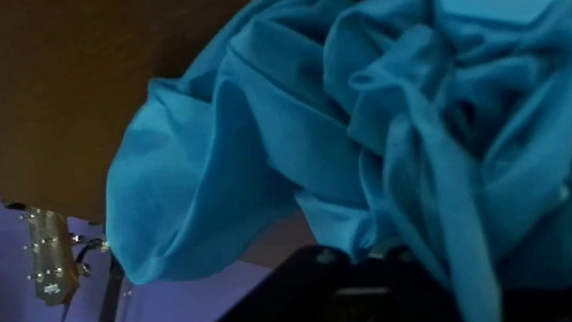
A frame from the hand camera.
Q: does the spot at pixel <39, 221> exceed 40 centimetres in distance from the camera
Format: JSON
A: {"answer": true}
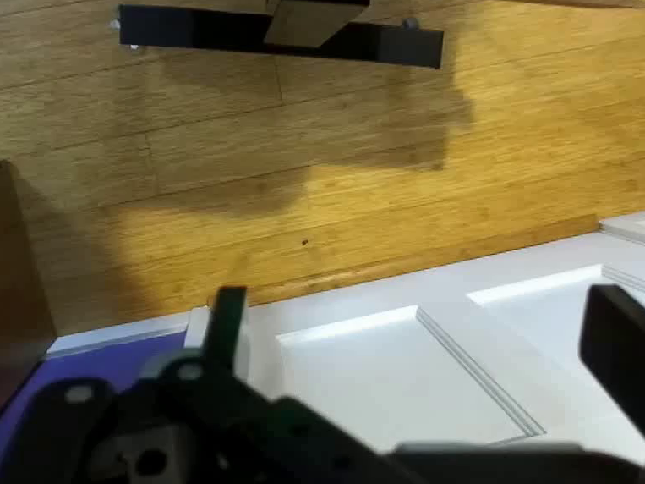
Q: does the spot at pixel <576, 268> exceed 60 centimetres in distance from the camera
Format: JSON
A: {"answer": true}
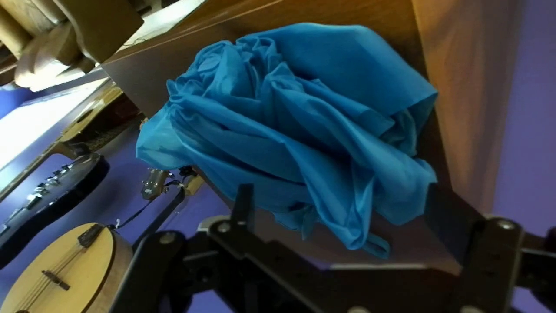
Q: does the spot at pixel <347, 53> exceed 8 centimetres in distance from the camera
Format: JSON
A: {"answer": true}
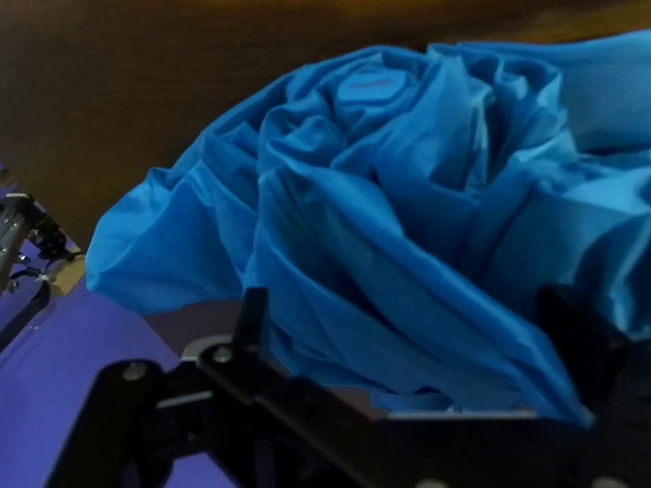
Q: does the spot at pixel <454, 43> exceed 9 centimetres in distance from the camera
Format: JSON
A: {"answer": true}
